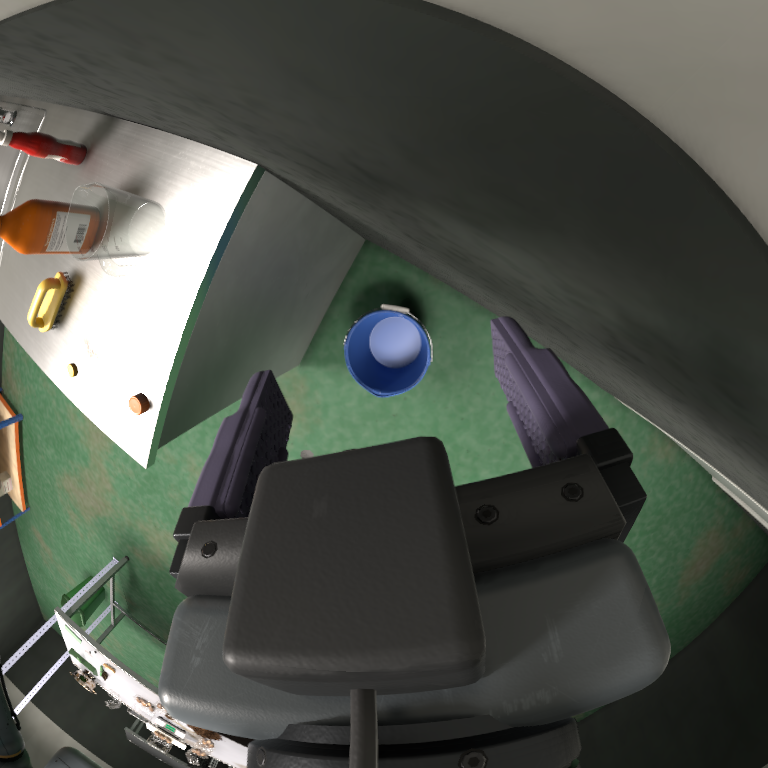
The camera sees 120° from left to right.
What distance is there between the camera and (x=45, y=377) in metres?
1.792

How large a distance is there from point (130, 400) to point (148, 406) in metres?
0.038

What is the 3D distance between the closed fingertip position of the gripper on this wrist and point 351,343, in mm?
1079

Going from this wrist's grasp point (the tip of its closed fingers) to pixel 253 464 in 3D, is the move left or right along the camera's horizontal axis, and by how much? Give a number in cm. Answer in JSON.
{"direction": "left", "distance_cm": 4.6}

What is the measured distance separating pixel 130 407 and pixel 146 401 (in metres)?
0.037

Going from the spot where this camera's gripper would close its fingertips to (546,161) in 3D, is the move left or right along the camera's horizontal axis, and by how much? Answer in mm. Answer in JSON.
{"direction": "right", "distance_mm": 47}

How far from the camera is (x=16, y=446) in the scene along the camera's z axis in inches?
76.66

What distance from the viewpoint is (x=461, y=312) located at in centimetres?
136.2

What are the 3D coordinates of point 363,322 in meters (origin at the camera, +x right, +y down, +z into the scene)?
(-0.068, -0.204, 1.204)

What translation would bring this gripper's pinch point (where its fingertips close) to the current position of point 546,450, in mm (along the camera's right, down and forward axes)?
(48, 26, -58)

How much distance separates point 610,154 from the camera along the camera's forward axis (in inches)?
2.46

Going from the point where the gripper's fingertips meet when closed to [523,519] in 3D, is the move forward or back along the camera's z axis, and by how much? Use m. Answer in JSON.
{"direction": "back", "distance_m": 0.096}

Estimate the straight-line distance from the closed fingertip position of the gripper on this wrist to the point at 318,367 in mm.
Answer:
1364

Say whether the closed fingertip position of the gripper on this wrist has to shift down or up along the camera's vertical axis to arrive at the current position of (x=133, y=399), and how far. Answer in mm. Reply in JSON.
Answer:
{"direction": "down", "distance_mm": 35}

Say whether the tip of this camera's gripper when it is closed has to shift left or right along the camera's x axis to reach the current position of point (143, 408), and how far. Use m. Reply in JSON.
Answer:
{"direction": "left", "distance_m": 0.447}

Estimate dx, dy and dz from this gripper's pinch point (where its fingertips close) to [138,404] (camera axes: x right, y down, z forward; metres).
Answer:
(-0.454, 0.044, 0.416)

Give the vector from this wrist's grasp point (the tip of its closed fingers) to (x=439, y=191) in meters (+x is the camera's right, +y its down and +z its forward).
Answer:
(0.031, -0.102, 0.027)

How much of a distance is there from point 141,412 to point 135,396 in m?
0.032

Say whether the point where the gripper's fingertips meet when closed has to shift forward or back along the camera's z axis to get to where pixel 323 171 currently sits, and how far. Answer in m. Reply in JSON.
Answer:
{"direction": "forward", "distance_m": 0.145}

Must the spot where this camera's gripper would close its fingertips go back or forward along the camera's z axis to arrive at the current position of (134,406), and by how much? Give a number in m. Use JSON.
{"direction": "forward", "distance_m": 0.418}
